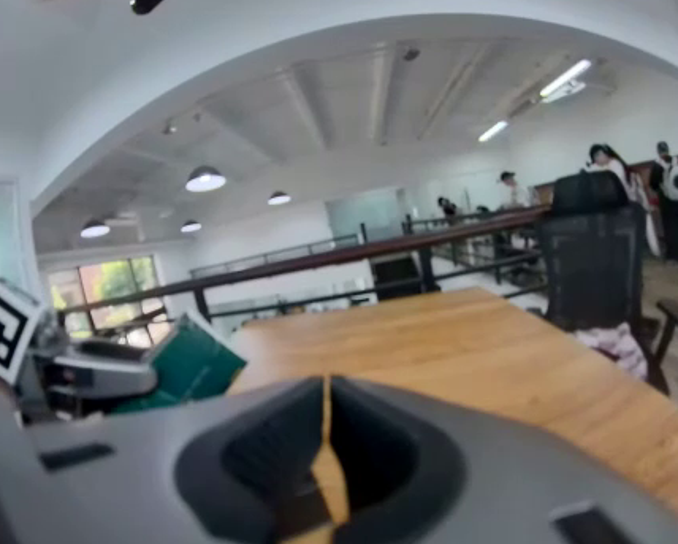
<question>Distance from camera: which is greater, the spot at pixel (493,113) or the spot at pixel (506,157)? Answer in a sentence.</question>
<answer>The spot at pixel (506,157) is further.</answer>
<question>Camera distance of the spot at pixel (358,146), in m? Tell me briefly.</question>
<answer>Roughly 5.97 m.</answer>
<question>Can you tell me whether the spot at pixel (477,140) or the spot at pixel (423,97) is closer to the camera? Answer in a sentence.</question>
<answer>The spot at pixel (423,97) is the nearer one.</answer>
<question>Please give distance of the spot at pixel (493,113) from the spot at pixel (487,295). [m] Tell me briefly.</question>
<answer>Roughly 6.21 m in a straight line.</answer>
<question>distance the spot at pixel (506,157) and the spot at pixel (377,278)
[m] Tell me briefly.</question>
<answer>Roughly 4.88 m in a straight line.</answer>
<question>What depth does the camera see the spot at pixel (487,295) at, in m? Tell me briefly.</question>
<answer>0.79 m from the camera.</answer>
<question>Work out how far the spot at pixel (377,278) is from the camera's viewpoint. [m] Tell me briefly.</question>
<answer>5.03 m or so.</answer>
